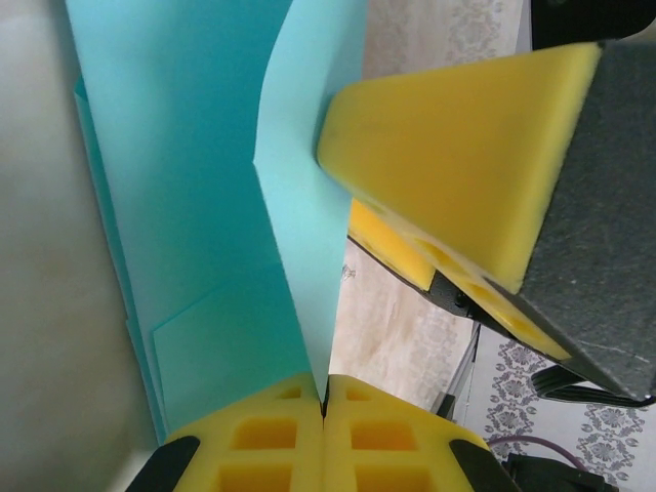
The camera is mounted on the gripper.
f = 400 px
(1) Determine whether the paper @ x=297, y=206 is located at a distance greater than 0.1 meters from the camera. Yes or no?
Solution: no
(2) Ranking the surface at x=621, y=440 and the surface at x=267, y=120 by distance from the camera, which comes out farther? Answer in a sentence.
Solution: I think the surface at x=621, y=440.
(3) Between the paper @ x=297, y=206 and the surface at x=267, y=120, how far is it? Tell me briefly.
Solution: Approximately 0.015 meters.
(4) Work out how far the surface at x=108, y=360 is from the camera's viewpoint. Tell me briefly.
Solution: Roughly 0.074 meters.
(5) Compute the depth of the surface at x=174, y=188 in camera coordinates. Tell me briefly.
Solution: Estimated at 0.079 meters.
(6) Say the depth of the surface at x=404, y=16. Tell me briefly.
Solution: 0.168 meters.
(7) Estimate how far from the lens the surface at x=114, y=95 is. Tell me briefly.
Solution: 0.065 meters, roughly.
(8) What is the true 3D distance from the surface at x=71, y=83 to the surface at x=108, y=360? Answer in a sentence.
Solution: My estimate is 0.048 meters.
